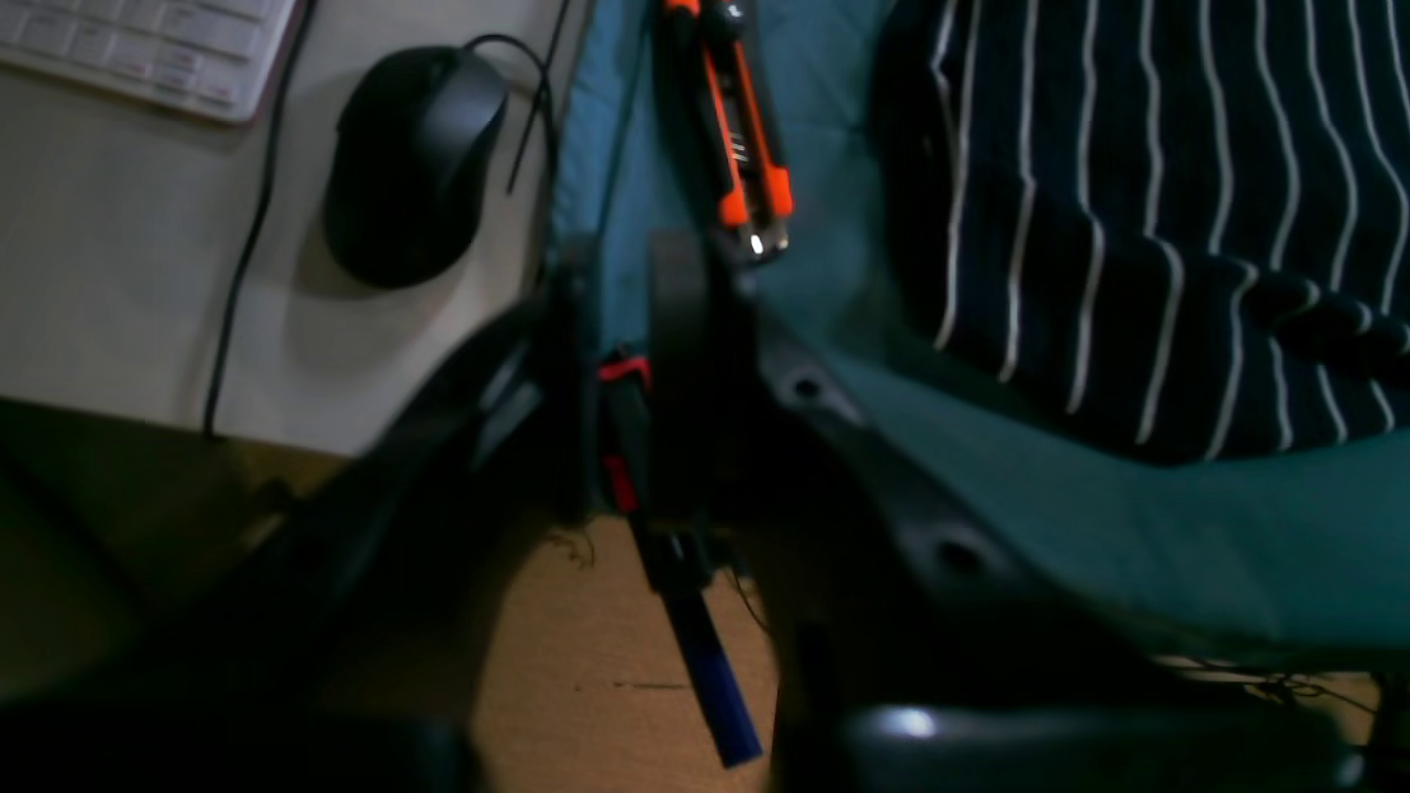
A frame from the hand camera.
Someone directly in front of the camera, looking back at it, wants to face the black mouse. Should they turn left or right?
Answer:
right
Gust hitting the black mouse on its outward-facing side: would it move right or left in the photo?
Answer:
right
